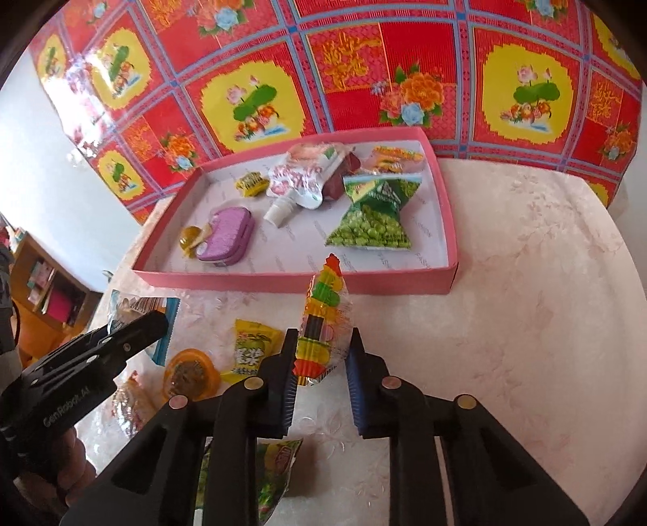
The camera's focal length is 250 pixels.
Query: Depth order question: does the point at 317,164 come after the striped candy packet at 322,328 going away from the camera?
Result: Yes.
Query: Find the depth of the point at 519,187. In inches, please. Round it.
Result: Estimated at 7 in.
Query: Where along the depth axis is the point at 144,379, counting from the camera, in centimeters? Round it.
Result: Maybe 16 cm.
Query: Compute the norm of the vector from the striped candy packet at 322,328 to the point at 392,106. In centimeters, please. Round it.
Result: roughly 22 cm
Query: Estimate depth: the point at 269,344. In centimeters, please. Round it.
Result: It's 14 cm away.
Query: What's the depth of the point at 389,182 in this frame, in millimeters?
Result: It's about 158 mm away.
